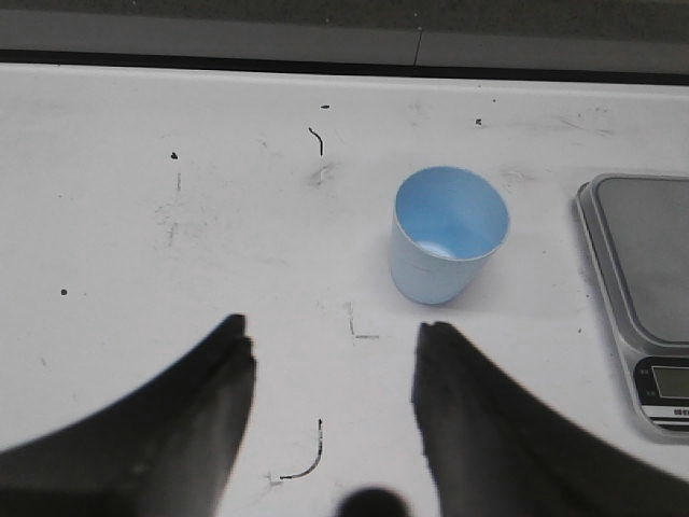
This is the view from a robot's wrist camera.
(1) Someone wants to drag the scale near 635,215 to the cup near 450,223. Do they drag it right or left in the picture?
Solution: left
(2) Does the cup near 450,223 have a width below 4.3 inches?
Solution: yes
